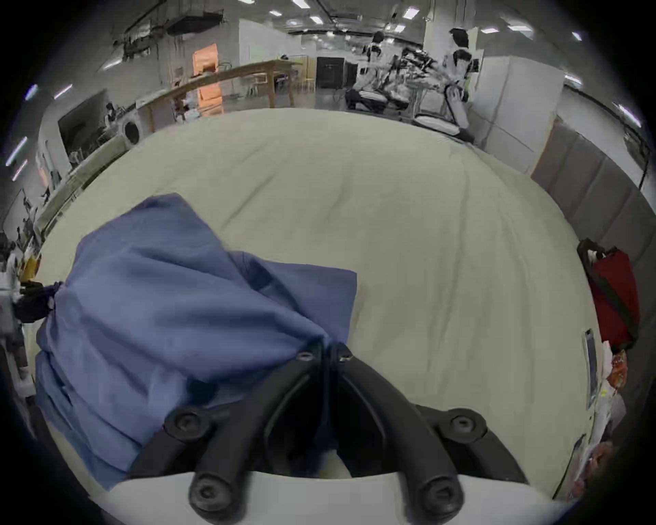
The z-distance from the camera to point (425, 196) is 325 mm.
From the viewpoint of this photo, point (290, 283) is 157 mm away.
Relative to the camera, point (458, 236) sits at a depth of 265 mm.
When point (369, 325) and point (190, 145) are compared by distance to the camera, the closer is point (369, 325).
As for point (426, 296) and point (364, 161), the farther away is point (364, 161).
